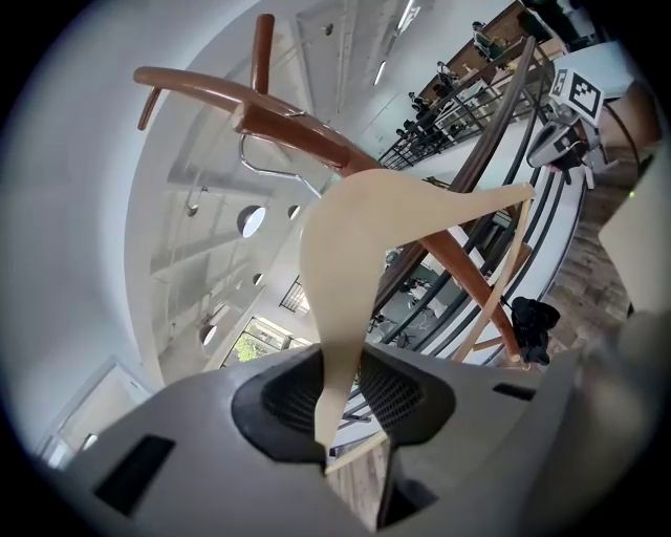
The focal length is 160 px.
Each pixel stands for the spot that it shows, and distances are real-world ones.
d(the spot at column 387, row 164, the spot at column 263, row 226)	536 cm
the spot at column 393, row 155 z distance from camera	467 cm
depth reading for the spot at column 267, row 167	406 cm
